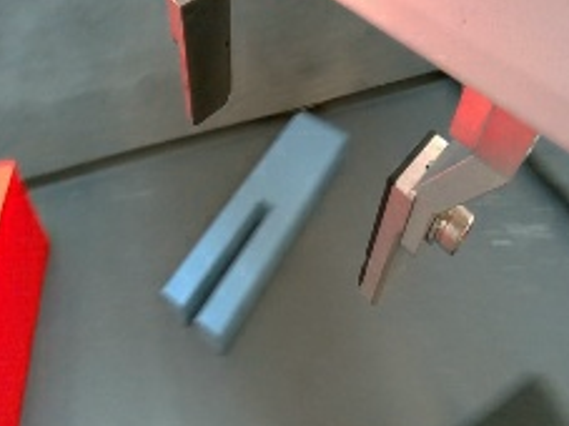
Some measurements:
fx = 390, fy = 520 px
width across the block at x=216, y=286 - 4.2 centimetres.
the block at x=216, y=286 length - 14.4 centimetres.
